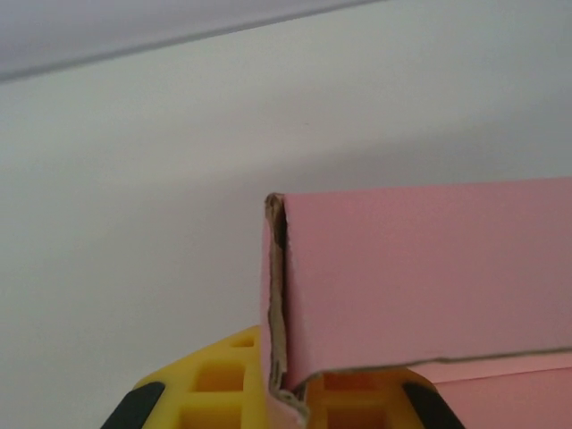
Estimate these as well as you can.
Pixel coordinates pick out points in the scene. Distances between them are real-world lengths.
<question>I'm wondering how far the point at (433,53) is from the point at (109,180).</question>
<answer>About 37.9 centimeters</answer>
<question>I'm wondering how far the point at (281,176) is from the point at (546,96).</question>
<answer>About 30.1 centimeters</answer>
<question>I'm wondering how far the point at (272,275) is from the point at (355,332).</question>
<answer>About 1.8 centimeters</answer>
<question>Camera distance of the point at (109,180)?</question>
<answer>About 31.6 centimeters</answer>
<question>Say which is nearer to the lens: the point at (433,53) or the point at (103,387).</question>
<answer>The point at (103,387)</answer>
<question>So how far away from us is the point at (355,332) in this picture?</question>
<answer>About 5.4 centimeters</answer>
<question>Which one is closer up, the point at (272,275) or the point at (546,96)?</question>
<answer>The point at (272,275)</answer>
